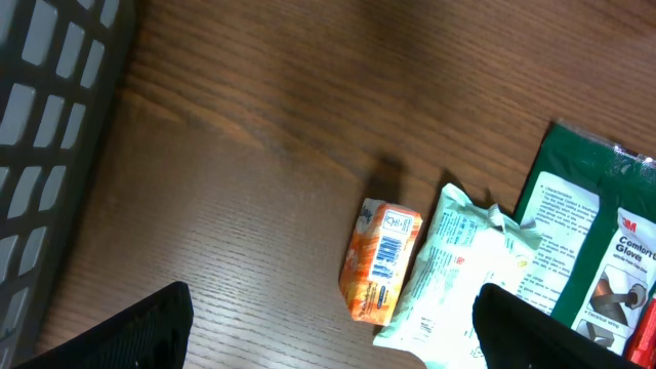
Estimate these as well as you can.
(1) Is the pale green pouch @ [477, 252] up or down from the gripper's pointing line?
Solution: down
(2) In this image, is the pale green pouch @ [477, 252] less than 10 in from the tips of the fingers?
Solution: yes
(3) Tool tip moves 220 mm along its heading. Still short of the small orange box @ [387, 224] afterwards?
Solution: no
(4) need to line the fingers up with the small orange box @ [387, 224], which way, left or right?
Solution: right
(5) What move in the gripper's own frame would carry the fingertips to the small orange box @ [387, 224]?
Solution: right 1.4 in, down 1.6 in and forward 4.0 in
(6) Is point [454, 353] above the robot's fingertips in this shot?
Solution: no
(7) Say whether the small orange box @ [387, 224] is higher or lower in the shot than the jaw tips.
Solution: higher
